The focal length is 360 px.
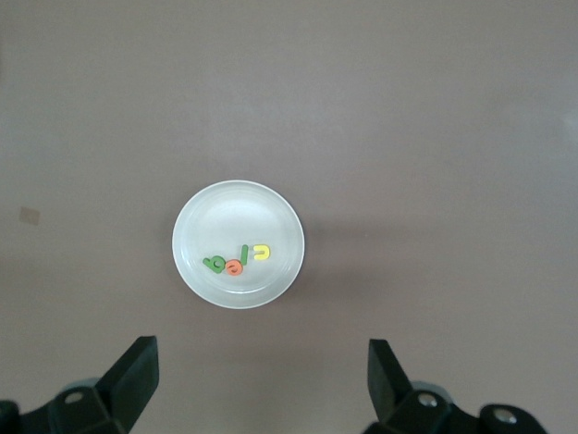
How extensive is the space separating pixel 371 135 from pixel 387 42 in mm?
137

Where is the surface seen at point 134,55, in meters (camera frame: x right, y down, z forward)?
(-0.227, -0.238, 0.522)

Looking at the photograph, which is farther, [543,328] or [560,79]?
[543,328]

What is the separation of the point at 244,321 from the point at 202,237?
154mm

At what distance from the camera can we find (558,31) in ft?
1.714

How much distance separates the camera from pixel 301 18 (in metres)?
0.517

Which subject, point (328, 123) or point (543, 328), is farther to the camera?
point (543, 328)

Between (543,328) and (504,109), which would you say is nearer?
(504,109)

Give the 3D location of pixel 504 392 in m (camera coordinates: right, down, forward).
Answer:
(0.365, 0.298, 0.600)

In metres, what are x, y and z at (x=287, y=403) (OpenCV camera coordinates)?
(-0.003, 0.314, 0.601)

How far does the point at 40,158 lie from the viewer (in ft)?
1.778

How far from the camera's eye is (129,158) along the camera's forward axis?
1.783 ft

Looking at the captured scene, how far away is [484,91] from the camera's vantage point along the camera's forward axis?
533mm

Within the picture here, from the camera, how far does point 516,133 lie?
1.781 feet

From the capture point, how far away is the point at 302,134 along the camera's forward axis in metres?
0.541

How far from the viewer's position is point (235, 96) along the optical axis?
0.532 meters

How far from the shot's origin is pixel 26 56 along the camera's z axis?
521 millimetres

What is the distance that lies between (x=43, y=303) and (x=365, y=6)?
681 mm

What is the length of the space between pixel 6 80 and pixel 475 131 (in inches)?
27.87

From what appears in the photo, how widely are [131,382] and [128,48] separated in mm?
532

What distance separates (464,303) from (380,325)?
0.465 feet
